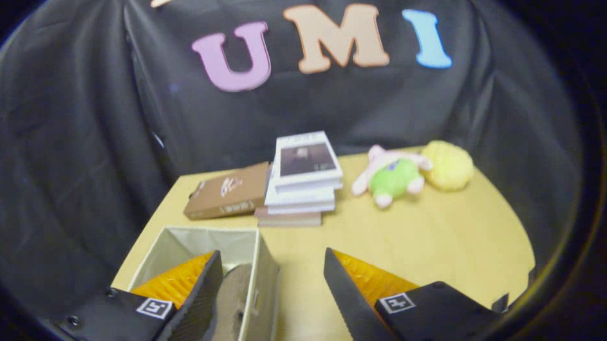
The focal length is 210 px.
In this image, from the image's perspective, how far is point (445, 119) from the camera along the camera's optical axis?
2.563 ft

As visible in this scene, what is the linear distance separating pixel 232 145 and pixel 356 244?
0.722 m

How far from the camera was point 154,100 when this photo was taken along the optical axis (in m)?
0.721

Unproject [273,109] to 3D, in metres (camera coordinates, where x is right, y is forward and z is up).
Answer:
(-0.119, 0.849, 0.294)

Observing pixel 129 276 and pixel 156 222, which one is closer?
pixel 129 276

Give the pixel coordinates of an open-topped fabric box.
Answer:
(251, 256)

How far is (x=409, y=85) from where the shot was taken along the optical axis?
0.747 m

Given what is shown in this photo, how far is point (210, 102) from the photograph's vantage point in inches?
31.70

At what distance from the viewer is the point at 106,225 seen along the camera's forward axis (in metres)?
0.505

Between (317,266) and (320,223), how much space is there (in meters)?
0.133

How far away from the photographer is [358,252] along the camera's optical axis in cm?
43.3

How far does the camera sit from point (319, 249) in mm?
452

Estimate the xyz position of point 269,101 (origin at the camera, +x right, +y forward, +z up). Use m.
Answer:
(-0.135, 0.830, 0.329)

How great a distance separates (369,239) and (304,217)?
173 mm

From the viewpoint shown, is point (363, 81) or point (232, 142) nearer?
point (363, 81)

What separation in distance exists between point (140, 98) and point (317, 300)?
42.33 inches

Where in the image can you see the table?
(438, 237)

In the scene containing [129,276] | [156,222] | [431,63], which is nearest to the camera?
[129,276]

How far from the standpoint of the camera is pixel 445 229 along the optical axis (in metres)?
0.434
